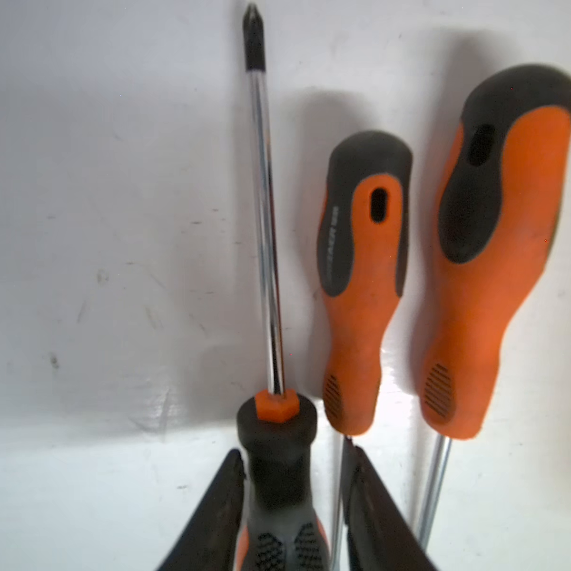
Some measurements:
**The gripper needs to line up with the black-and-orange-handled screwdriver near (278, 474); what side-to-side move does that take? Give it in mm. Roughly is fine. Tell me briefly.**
4 mm left, approximately.

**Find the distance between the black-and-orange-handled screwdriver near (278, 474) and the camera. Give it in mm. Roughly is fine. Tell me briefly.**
It's about 91 mm away.

